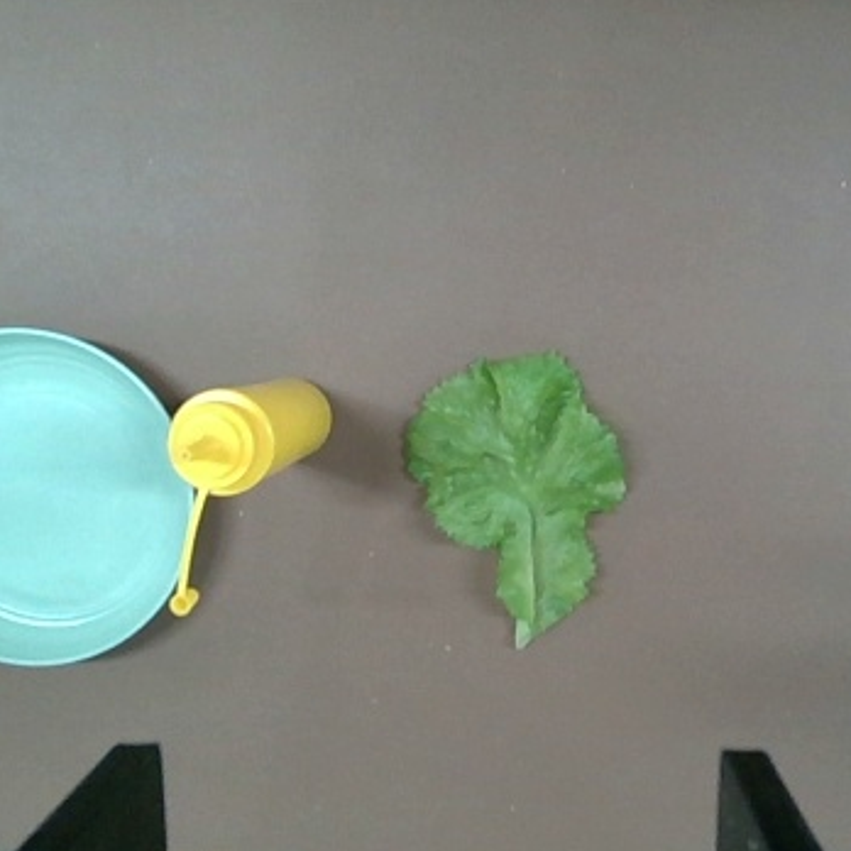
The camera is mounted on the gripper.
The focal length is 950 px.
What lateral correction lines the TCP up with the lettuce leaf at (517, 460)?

Looks like 0.017 m right.

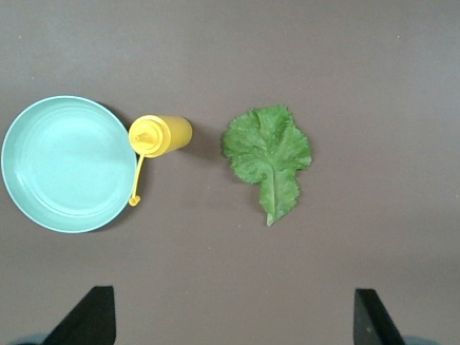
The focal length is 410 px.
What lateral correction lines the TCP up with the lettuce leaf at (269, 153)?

Looks like 0.021 m right.

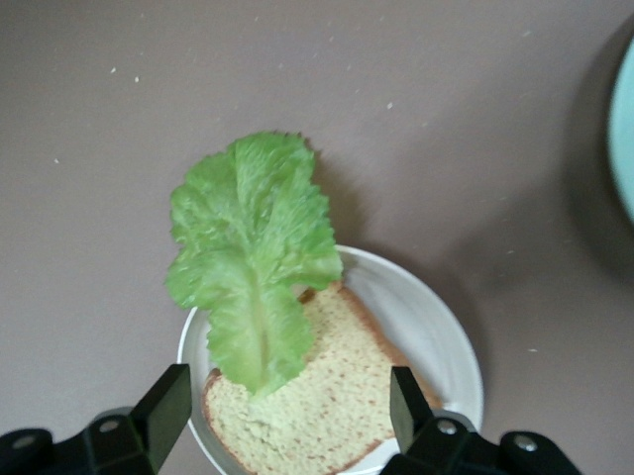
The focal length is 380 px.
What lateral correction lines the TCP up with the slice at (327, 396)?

Looks like 0.017 m right.

